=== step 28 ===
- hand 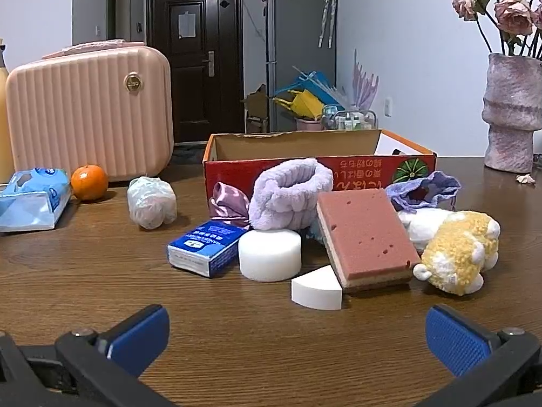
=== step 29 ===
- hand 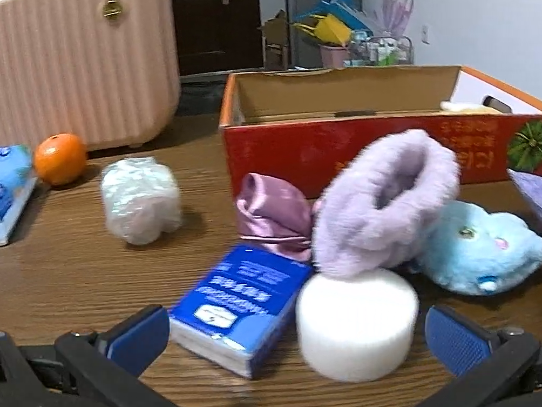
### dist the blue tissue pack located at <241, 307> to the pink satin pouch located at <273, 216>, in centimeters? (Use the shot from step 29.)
6.6 centimeters.

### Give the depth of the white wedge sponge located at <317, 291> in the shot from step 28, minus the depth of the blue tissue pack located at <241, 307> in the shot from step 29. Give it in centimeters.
12.3 centimeters.

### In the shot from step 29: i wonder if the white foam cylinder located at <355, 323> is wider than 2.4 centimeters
Yes.

